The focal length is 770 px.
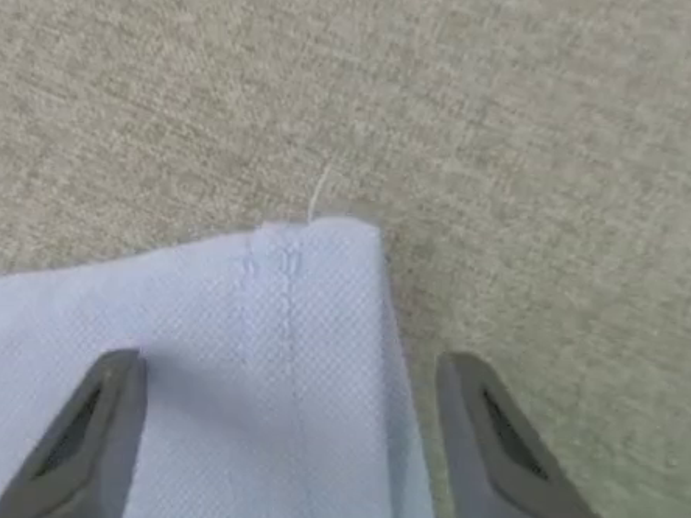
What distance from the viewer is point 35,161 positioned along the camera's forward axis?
125 mm

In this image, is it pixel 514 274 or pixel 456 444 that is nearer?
pixel 456 444

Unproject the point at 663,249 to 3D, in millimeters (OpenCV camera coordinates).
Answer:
(47, -1, 119)

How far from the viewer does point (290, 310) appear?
0.11m

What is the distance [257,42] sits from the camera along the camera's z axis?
12.6 cm

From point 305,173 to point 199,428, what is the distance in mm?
43

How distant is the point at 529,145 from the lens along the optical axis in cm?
12.2

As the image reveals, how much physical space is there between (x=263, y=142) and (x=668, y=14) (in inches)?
2.63

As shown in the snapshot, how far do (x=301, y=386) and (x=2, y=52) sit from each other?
7.7 cm

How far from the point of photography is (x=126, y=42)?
127 millimetres

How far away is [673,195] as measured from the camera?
120 mm

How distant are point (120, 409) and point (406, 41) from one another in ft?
0.24

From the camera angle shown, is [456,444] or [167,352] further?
[167,352]

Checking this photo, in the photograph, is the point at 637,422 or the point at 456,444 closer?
the point at 456,444

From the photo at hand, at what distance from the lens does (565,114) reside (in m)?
0.12

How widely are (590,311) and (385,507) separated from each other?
0.138 feet

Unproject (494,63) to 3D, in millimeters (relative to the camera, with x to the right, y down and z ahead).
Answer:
(23, -31, 124)

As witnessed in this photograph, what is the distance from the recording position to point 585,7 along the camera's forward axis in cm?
12.6

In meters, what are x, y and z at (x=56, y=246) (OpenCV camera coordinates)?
(-0.047, -0.002, 0.122)

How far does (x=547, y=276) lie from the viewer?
119 mm
